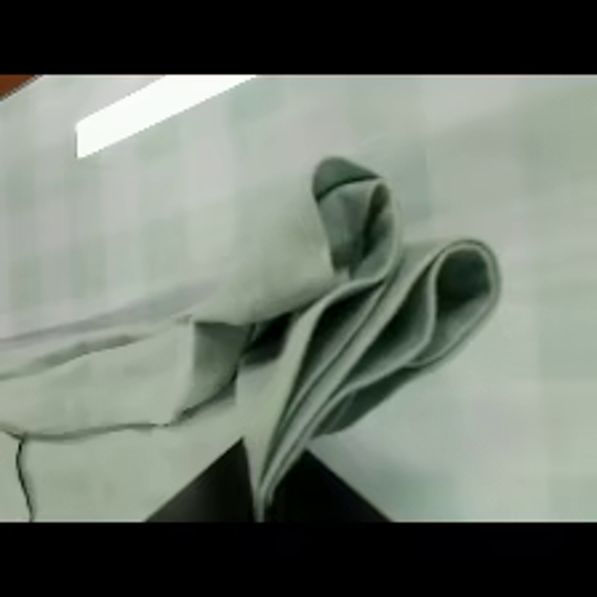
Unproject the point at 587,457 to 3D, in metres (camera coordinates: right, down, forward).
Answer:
(0.127, 0.048, 0.237)

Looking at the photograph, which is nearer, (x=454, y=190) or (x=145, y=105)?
(x=454, y=190)

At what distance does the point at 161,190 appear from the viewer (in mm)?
378

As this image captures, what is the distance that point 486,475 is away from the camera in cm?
26.0

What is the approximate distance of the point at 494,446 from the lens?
258mm

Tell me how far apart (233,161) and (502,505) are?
22.2cm

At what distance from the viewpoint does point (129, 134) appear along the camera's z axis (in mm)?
397

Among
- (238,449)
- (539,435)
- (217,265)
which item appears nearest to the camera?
(238,449)

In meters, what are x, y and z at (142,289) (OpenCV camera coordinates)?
(-0.074, -0.027, 0.388)

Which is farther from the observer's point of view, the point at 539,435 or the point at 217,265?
the point at 217,265

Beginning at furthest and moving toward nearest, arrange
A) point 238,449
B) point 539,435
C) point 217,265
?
1. point 217,265
2. point 539,435
3. point 238,449

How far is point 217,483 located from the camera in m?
0.151

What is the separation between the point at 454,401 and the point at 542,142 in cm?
11.2

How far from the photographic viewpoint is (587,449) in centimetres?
23.7

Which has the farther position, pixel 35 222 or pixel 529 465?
pixel 35 222

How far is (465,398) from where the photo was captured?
0.870ft

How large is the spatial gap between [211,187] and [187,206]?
0.021 meters

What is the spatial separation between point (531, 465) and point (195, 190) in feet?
0.757

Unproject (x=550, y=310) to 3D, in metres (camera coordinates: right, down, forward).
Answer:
(0.115, -0.008, 0.243)

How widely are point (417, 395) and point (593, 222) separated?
0.100 meters

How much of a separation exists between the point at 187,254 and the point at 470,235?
168mm

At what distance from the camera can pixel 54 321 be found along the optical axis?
44.0 centimetres

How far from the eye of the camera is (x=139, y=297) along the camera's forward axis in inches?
15.30
